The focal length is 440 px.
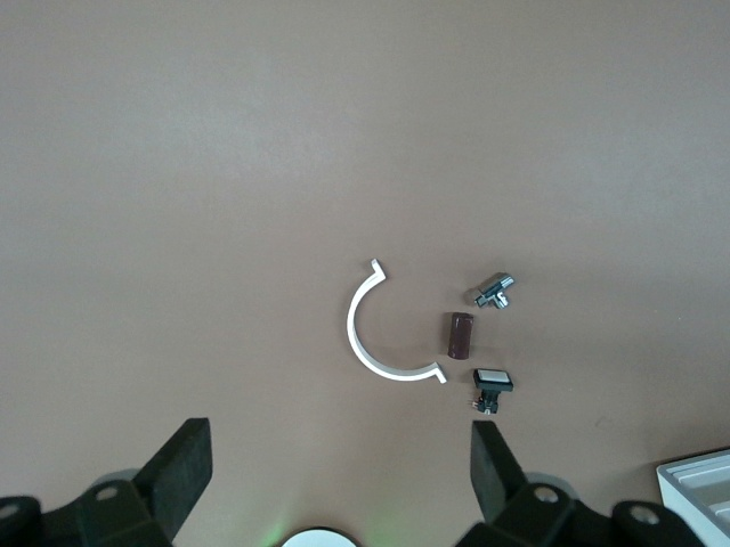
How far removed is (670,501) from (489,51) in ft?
2.21

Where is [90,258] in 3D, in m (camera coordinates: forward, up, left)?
(0.632, 0.029, 0.400)

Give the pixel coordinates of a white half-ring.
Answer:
[351,328]

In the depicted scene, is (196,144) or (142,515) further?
(196,144)

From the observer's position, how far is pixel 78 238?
0.63m

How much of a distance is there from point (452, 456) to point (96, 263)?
597mm

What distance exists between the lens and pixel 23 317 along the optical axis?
25.70 inches

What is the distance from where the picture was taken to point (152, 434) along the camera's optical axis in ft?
2.24

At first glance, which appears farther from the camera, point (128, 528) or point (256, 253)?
point (256, 253)

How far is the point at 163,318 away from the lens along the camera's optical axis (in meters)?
0.65

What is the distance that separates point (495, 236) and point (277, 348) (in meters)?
0.35

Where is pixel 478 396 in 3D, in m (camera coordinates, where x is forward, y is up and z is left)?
(0.649, -0.173, -0.161)

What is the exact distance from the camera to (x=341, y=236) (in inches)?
24.09

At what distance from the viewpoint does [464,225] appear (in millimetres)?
602

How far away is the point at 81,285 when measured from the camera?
640mm

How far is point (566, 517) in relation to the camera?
9.8 cm

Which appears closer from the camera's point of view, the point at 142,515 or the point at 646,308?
the point at 142,515

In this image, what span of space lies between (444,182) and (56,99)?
53.4 cm
